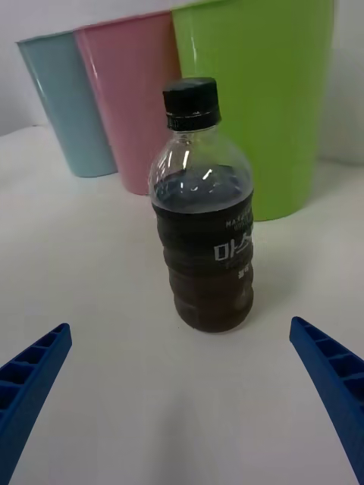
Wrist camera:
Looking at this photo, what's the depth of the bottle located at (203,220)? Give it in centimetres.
17.9
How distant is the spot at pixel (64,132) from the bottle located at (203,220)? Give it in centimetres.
42.2
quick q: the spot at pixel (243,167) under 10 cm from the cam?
No
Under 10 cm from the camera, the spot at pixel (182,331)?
No
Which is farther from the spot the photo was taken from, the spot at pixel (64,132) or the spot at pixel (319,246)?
spot at pixel (64,132)
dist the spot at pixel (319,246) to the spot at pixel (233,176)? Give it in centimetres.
18.4
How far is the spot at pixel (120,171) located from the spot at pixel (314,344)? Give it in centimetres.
41.1
